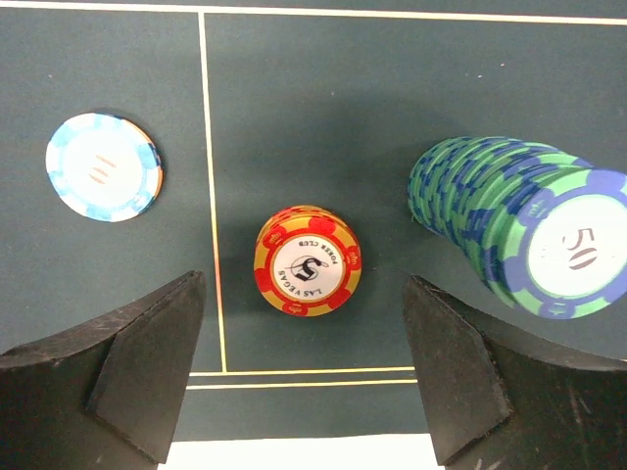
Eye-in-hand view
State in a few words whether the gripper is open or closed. Open, jaws apart
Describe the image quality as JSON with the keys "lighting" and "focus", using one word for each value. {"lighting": "bright", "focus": "sharp"}
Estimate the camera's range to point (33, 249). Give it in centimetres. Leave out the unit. 15.5
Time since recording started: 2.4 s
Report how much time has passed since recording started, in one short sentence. 2.4 s have passed since recording started.
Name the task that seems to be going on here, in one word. Stacking
